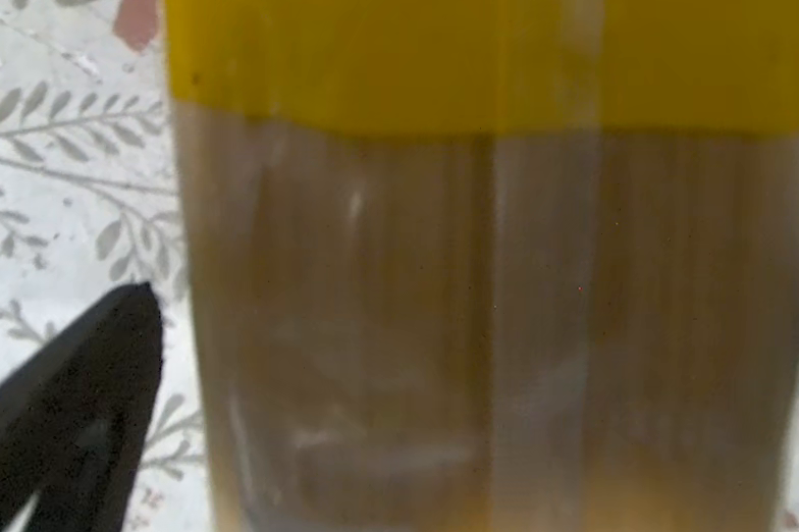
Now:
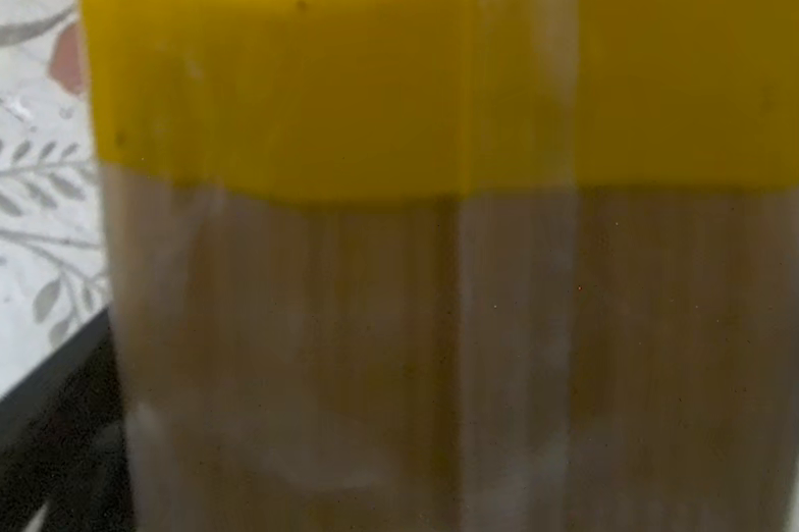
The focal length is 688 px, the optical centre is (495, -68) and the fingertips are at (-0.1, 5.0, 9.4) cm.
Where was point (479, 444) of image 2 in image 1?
[509, 356]
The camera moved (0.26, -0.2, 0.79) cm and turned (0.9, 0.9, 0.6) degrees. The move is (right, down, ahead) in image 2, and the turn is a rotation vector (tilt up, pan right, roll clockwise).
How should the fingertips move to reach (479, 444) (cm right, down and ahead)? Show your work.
In image 1: (509, 356)
Lens distortion: small
Without the rotation = (509, 356) rotated by (-0.9, -0.9, -0.6) degrees = (503, 371)
Parallax in y = 371 - 444 = -73 px
Pixels from centre = 371 - (-68) = 439 px
Depth = (focal length × move down - pixels from centre × move ahead) / parallax = (688 × (-0.2) - 439 × 0.79) / (-73) = (-137.6 - 346.81) / (-73) = -484.41 / (-73) = 6.6 cm
Right of the camera ≈ -0.1 cm
Down from the camera ≈ 4.6 cm
Offset = (right, down, depth) - fingertips = (-0.1, 4.6, 6.6) - (-0.1, 5.0, 9.4) = (0.0, -0.4, -2.8) cm
Between the fingers? maybe
